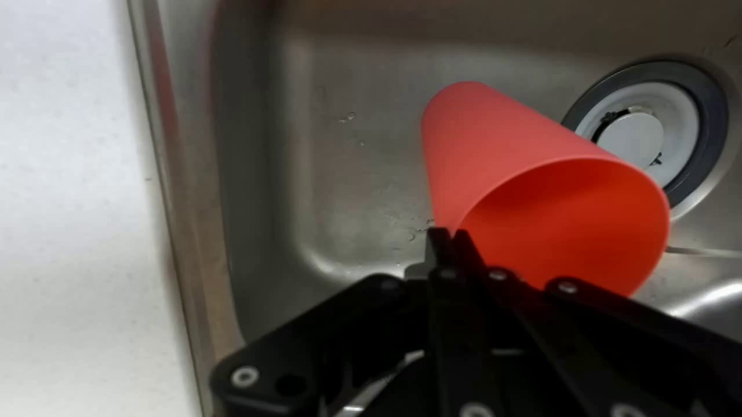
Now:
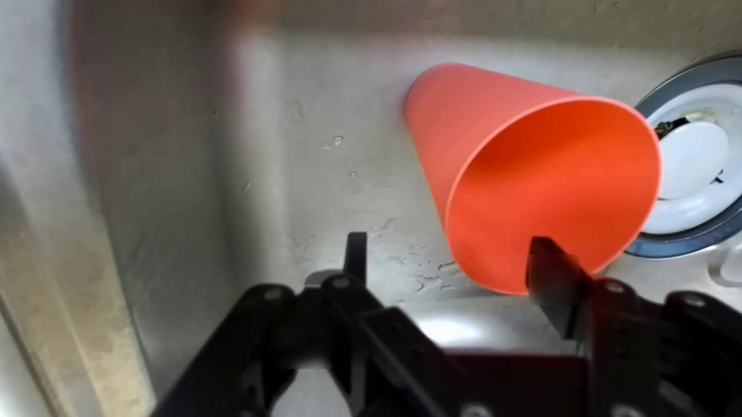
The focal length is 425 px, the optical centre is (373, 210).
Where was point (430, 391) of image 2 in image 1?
on the gripper
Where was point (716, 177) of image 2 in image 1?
[656, 159]
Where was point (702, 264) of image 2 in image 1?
hidden
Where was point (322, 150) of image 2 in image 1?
[339, 123]
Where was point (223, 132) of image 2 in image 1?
[269, 105]
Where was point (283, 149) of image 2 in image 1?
[311, 120]
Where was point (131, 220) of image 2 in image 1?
[224, 143]
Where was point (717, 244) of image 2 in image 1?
hidden
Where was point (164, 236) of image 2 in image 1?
[237, 162]
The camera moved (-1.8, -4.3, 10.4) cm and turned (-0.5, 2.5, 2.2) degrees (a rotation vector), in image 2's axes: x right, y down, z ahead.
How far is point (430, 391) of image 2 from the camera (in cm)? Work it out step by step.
Same point in image 1: it moves with the camera, so can't triangulate
Estimated depth ≈ 7.3 cm
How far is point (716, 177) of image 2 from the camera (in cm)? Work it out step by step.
Same point in image 1: (656, 159)
Lens distortion: small
With the camera's turn undone = (656, 159) rotated by (0.5, -2.5, -2.2) degrees = (628, 146)
Parallax in x = 628 − 716 = -88 px
Pixels from centre = 628 − 373 = 255 px
Depth = (focal length × move right − pixels from centre × move ahead) / parallax = (425 × (-1.8) − 255 × 10.4) / (-88) = (-765 − 2652) / (-88) = -3417 / (-88) = 38.8 cm
